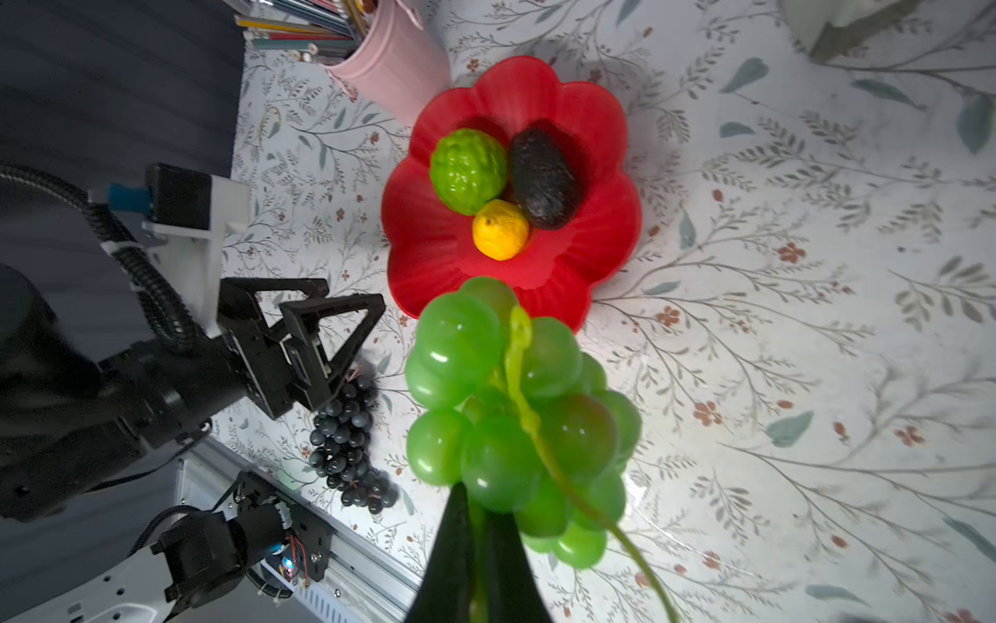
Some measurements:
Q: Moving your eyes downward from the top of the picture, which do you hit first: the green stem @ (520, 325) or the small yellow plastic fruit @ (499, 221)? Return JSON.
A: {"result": "the small yellow plastic fruit"}
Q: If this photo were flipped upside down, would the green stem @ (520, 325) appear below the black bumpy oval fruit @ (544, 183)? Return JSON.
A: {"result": "no"}
